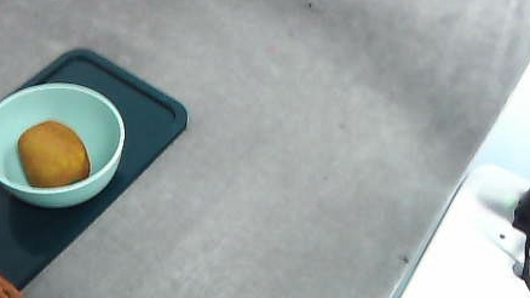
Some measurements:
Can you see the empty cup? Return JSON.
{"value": false}
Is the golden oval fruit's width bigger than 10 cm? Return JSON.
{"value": false}
